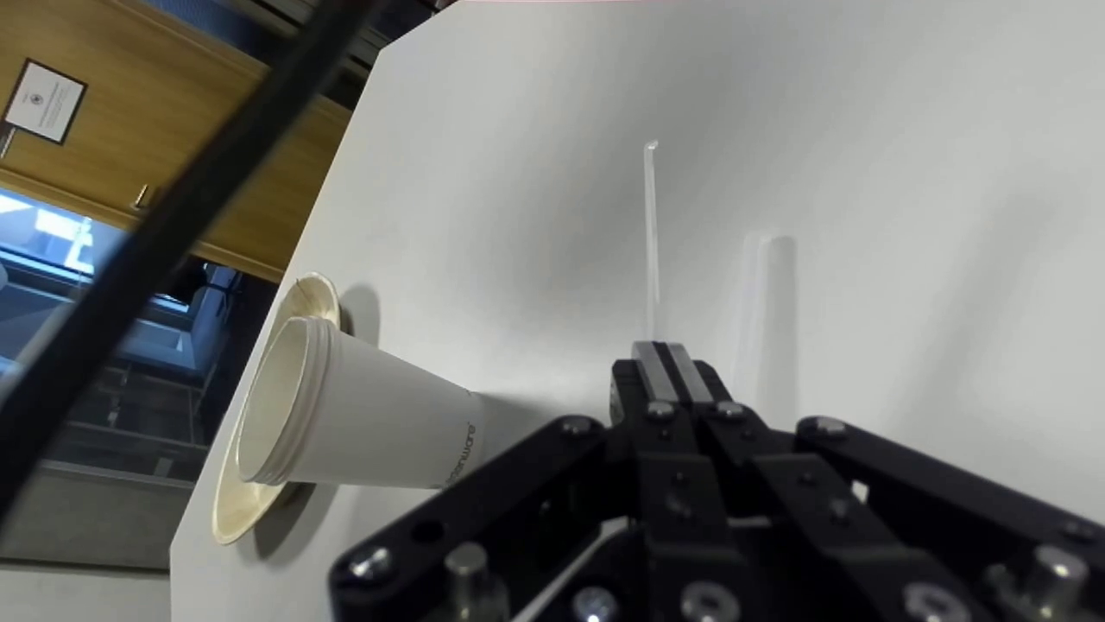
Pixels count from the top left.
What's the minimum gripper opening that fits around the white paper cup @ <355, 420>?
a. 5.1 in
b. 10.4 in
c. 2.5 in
c
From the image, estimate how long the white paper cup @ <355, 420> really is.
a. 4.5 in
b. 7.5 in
a
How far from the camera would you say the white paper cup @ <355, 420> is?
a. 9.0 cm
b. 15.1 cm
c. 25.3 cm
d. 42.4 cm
c
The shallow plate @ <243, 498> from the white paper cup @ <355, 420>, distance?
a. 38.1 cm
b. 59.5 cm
a
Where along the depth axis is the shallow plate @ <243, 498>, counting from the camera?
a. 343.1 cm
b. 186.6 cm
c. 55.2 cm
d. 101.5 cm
c
